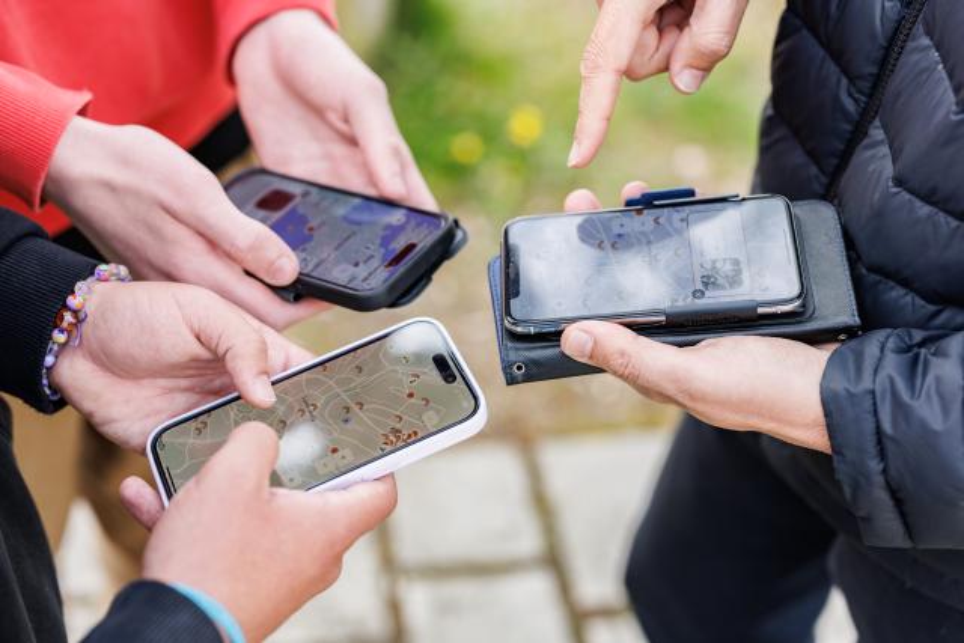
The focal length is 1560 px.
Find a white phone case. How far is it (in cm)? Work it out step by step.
Position in the image: (384, 460)
Edge pixels: (146, 454), (484, 402)
Span in pixels = √((484 - 146)² + (454 - 402)²) = 342 px
Physical span ≈ 14.4 cm
Distance from the camera = focal length · physical span / span in pixels = 1560 · 14.4 / 342 = 65.7 cm
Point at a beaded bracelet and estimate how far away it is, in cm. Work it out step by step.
Position in the image: (76, 318)
Edge pixels: (41, 381), (107, 264)
Span in pixels = √((107 - 41)² + (381 - 264)²) = 134 px
Physical span ≈ 5.8 cm
Distance from the camera = focal length · physical span / span in pixels = 1560 · 5.8 / 134 = 67.5 cm
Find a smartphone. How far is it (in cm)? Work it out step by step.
Position in the image: (341, 414)
Edge pixels: (151, 463), (473, 378)
Span in pixels = √((473 - 151)² + (463 - 378)²) = 333 px
Physical span ≈ 14.6 cm
Distance from the camera = focal length · physical span / span in pixels = 1560 · 14.6 / 333 = 68.4 cm
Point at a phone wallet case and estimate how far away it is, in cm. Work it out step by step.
Position in the image: (799, 326)
Edge pixels: (500, 356), (850, 277)
Span in pixels = √((850 - 500)² + (356 - 277)²) = 359 px
Physical span ≈ 15.1 cm
Distance from the camera = focal length · physical span / span in pixels = 1560 · 15.1 / 359 = 65.6 cm
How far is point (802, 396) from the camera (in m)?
0.62
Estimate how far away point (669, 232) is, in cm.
68.8
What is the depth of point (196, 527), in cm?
58.0
